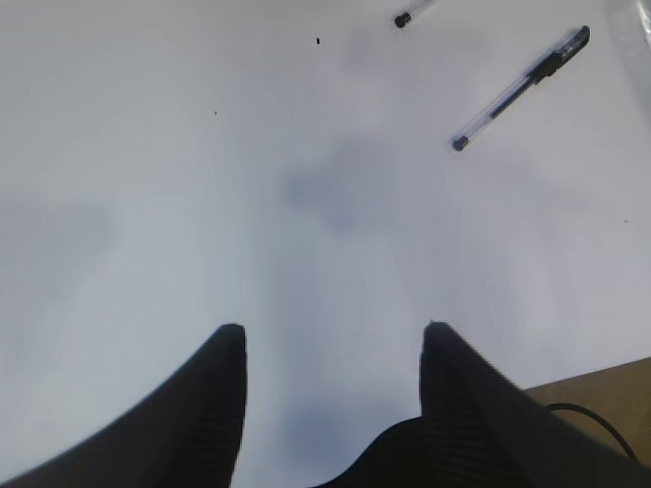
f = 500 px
I'd like the distance from the camera to the pen located at [522, 87].
=> Roughly 0.38 m
Which way is the pen located at [522, 87] from the gripper, left or right?
=> Right
